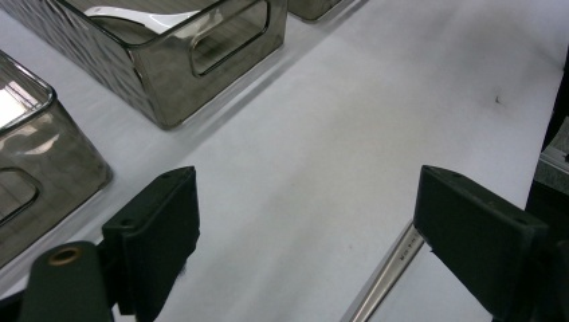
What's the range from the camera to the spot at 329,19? around 12.4 in
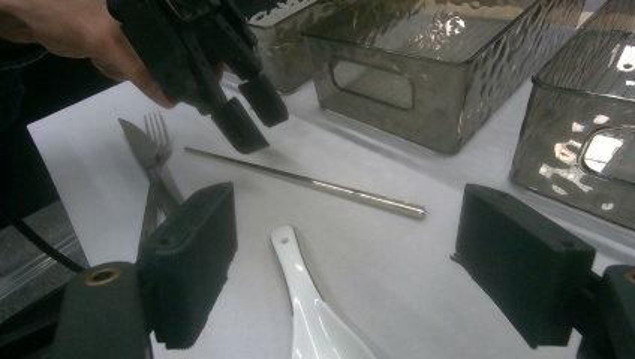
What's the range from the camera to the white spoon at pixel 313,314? around 7.0 in
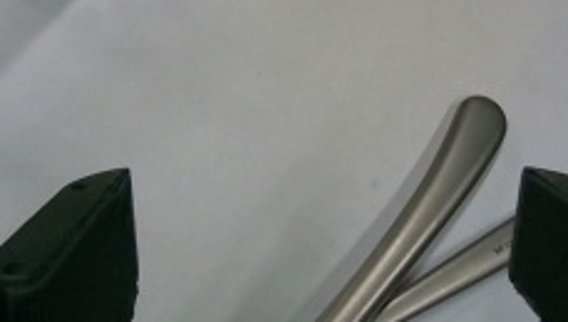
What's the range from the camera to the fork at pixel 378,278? around 6.5 in
